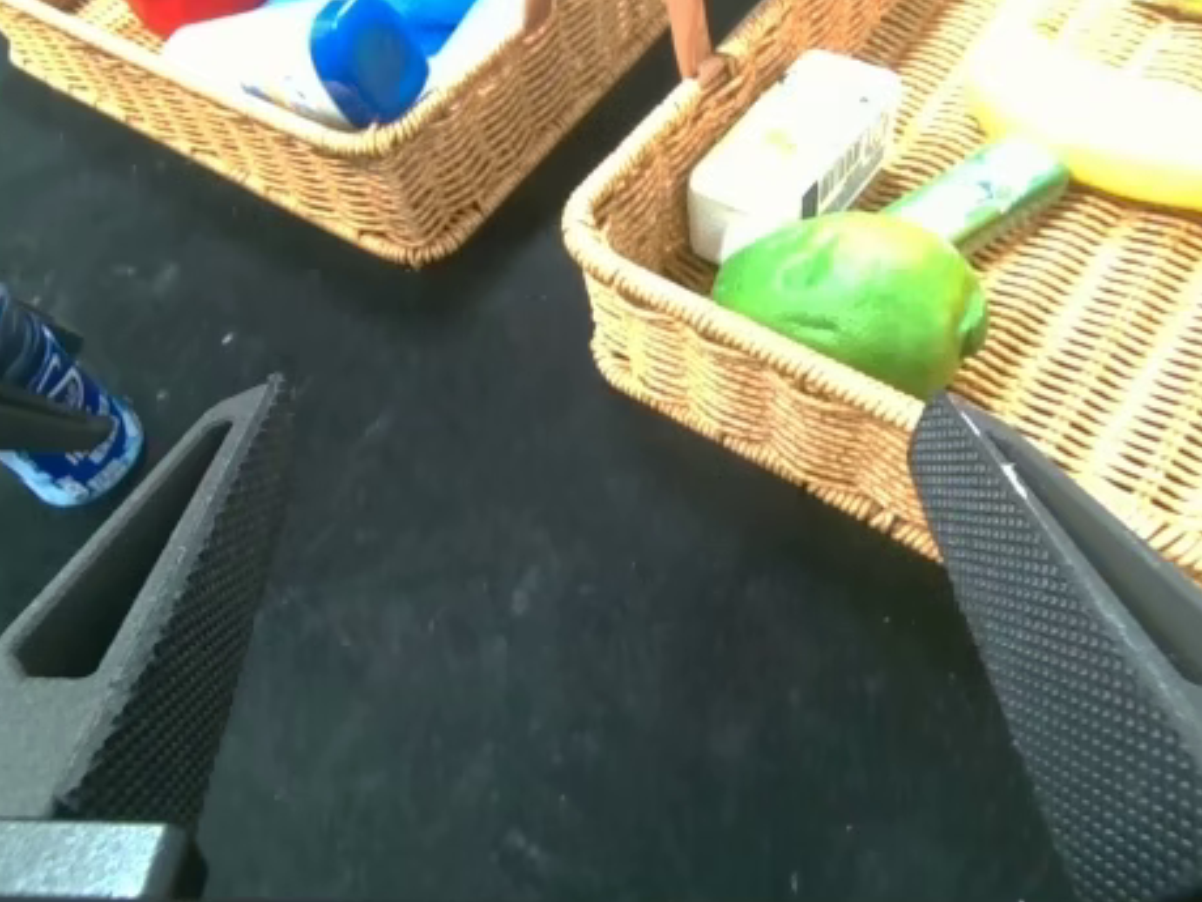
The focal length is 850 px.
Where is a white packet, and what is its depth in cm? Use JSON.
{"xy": [795, 145], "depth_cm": 29.7}
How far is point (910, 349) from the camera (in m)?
0.235
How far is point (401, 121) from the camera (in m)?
0.319
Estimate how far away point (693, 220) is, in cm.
31.6
